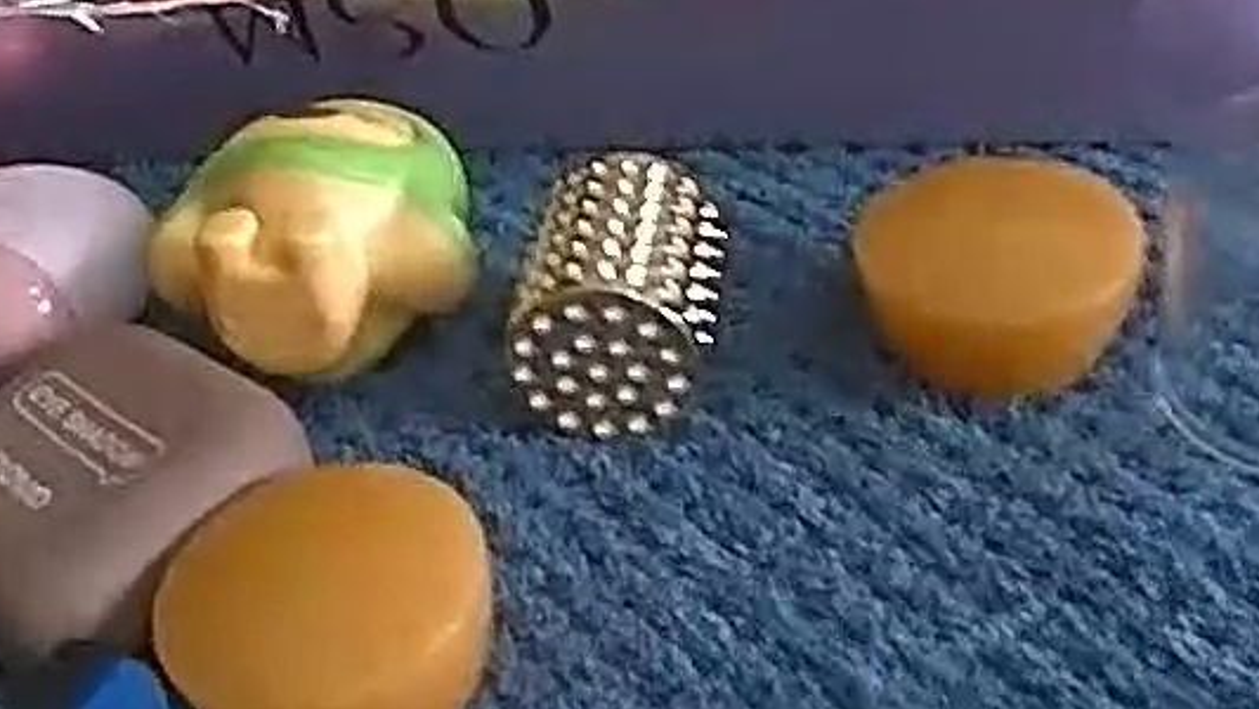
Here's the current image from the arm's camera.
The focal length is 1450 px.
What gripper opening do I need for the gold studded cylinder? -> 2.5 cm.
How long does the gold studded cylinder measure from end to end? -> 3.8 cm.
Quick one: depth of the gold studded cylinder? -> 17.3 cm.
